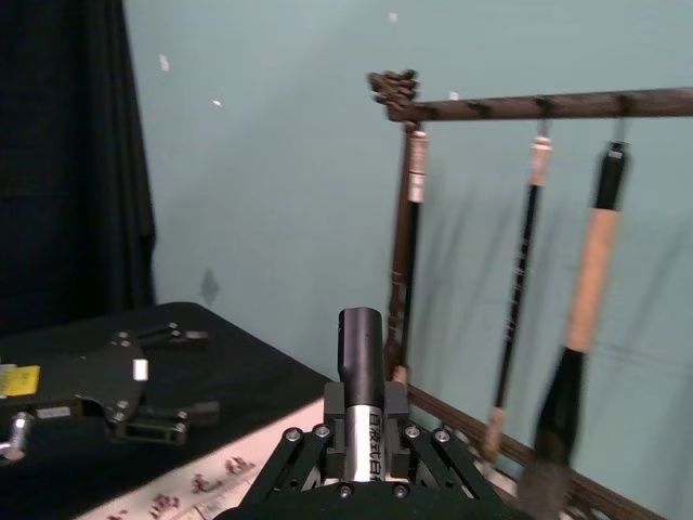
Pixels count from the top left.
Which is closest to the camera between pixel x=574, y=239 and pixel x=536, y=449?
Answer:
Between pixel x=574, y=239 and pixel x=536, y=449, the lens is nearest to pixel x=536, y=449.
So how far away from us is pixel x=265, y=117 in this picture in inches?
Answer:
The scene depth at pixel x=265, y=117 is 23.9 inches.
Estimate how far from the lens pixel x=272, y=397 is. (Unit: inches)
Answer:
Along the camera's viewing axis, pixel x=272, y=397 is 20.9 inches out.
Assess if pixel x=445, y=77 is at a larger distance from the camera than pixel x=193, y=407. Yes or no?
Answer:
yes
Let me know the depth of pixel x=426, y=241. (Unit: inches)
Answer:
The distance from the camera to pixel x=426, y=241 is 17.9 inches.
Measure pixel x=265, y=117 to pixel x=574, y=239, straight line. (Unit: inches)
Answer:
The Euclidean distance from pixel x=265, y=117 to pixel x=574, y=239 measures 17.2 inches.
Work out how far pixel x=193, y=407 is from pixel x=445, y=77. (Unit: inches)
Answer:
Pixel x=193, y=407 and pixel x=445, y=77 sit about 14.7 inches from each other.
